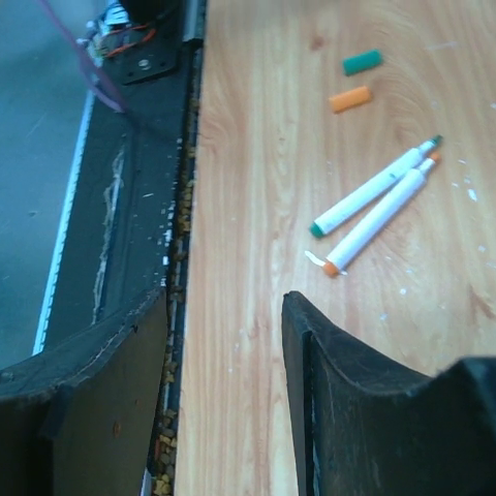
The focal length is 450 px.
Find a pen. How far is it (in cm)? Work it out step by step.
Location: (349, 206)
Edges: (312, 233), (441, 138)
Apparent size = sqrt((441 - 312)**2 + (233 - 138)**2) = 160 px
Actual size ~ 11.3 cm
Depth = focal length * actual size / apparent size = 450 * 11.3 / 160 = 31.8 cm
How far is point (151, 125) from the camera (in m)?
0.437
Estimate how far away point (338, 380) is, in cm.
7.2
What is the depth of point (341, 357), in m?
0.087
